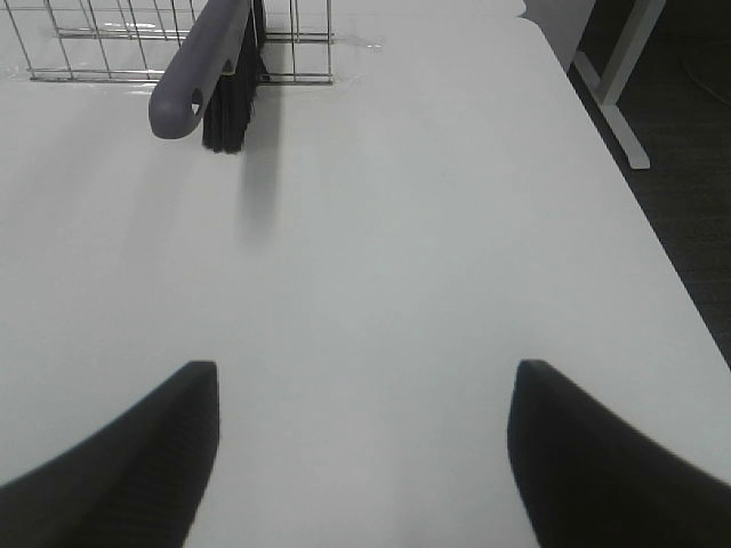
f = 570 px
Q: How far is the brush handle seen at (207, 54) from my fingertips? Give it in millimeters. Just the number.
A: 289
